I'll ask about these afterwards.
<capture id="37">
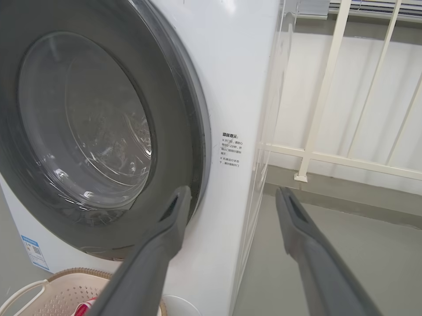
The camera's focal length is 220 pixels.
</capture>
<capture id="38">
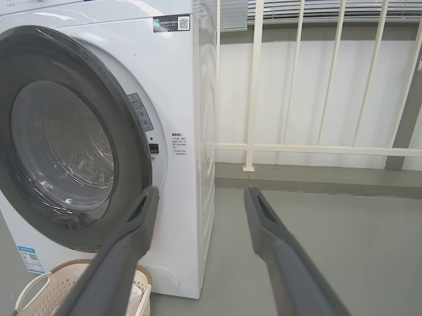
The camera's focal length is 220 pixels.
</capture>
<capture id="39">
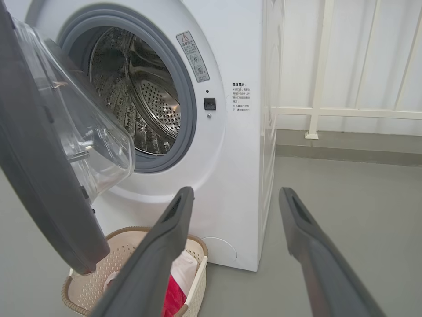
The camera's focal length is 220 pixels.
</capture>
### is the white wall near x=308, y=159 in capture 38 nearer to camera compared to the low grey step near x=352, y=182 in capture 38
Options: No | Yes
No

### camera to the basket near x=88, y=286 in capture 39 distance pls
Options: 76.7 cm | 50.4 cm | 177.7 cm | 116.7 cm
50.4 cm

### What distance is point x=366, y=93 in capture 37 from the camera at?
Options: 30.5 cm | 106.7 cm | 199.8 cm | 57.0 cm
106.7 cm

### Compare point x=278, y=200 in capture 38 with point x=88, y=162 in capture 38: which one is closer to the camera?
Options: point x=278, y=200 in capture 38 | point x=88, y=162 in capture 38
point x=88, y=162 in capture 38

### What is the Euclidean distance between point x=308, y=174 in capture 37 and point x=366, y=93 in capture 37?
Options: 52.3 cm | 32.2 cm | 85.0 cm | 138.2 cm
52.3 cm

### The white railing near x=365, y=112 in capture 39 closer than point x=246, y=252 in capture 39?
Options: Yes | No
No

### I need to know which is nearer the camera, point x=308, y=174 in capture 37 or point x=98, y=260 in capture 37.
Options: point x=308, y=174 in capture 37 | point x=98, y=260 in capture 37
point x=98, y=260 in capture 37

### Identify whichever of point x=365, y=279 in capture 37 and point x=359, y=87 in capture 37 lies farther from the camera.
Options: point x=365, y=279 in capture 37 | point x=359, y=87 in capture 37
point x=359, y=87 in capture 37

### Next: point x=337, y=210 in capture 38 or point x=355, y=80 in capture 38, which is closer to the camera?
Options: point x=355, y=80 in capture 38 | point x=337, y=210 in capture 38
point x=337, y=210 in capture 38

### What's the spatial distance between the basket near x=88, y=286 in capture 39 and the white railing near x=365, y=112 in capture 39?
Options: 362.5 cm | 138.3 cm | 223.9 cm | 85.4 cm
138.3 cm

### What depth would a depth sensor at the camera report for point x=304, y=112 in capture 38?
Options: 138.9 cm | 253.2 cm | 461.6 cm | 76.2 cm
138.9 cm

